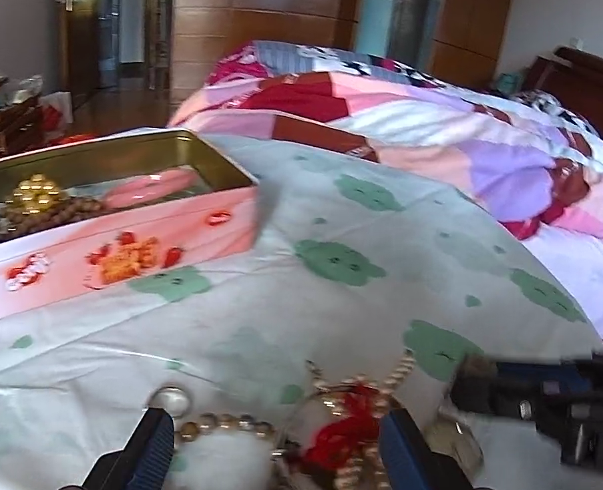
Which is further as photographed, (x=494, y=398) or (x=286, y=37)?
(x=286, y=37)

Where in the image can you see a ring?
[174,400]

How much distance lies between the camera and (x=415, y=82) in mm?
1468

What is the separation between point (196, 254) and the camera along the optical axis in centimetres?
26.8

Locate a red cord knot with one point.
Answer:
(331,440)

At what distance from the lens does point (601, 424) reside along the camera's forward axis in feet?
0.308

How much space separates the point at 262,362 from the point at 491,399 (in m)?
0.115

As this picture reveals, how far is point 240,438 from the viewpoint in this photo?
163 mm

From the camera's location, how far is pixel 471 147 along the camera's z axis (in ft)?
2.316

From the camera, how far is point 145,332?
209mm

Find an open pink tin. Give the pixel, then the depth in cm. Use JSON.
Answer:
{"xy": [111, 250], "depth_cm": 22.7}

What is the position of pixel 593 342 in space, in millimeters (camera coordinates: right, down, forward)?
(221, 62, 244)

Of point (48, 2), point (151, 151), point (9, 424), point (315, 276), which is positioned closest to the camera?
point (9, 424)

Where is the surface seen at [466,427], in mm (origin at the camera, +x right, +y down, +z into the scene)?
(84, 87, 177)

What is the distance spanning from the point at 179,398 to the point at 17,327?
0.112m

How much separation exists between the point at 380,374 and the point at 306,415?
0.163ft

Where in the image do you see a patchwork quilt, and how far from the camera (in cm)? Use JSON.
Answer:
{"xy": [471, 137], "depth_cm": 74.4}

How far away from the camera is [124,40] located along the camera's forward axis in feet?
11.962

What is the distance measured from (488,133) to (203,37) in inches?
107.27

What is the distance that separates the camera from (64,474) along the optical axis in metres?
0.128

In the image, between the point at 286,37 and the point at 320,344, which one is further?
the point at 286,37
